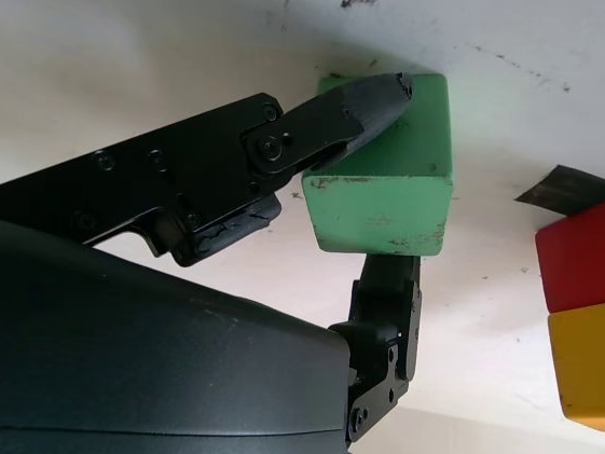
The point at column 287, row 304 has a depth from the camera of 368 millimeters.
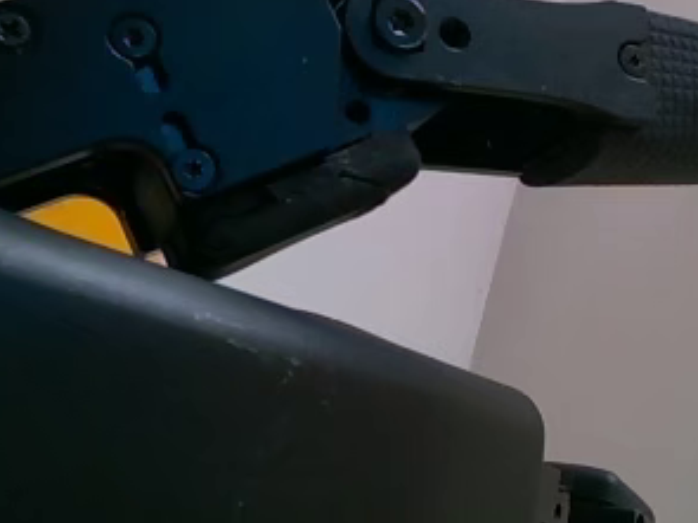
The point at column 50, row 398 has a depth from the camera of 60 millimeters.
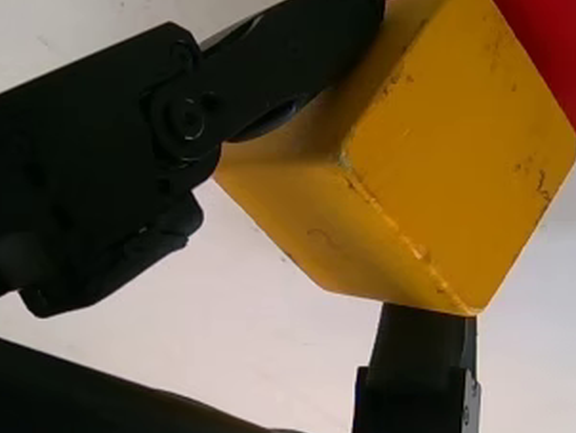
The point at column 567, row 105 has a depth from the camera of 160 millimeters.
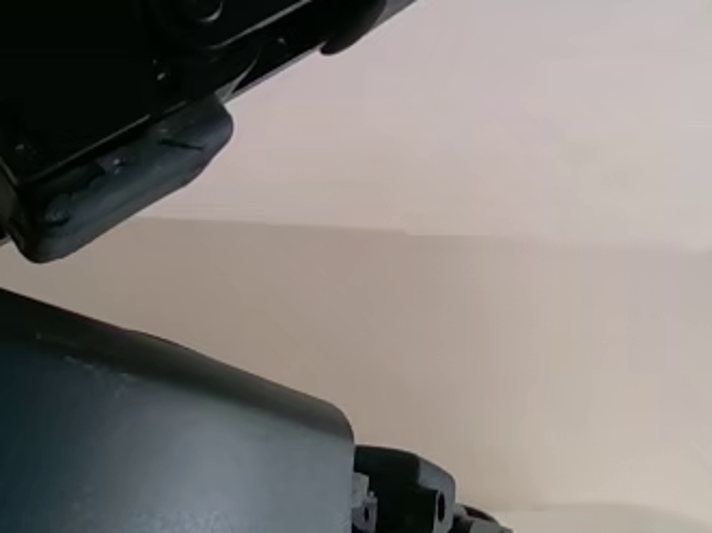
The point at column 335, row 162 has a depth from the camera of 675 millimeters.
